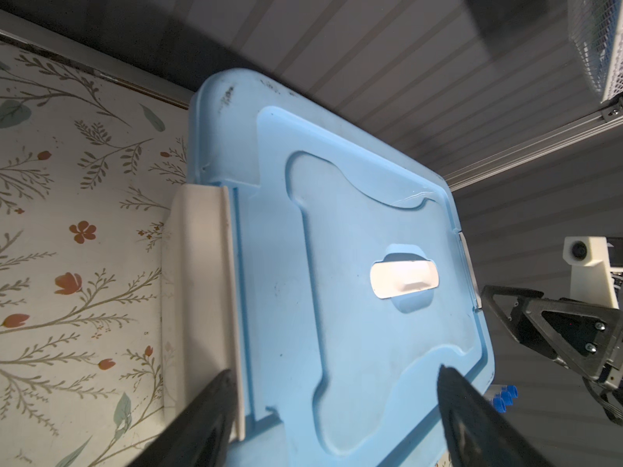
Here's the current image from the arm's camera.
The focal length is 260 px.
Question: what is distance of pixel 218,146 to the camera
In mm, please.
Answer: 127 mm

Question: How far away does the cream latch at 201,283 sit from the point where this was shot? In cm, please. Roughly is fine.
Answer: 11 cm

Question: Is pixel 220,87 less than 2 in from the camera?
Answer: no

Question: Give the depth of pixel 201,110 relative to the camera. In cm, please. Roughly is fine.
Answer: 13 cm

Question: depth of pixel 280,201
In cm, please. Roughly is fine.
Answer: 14 cm

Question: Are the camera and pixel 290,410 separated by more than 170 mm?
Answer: no

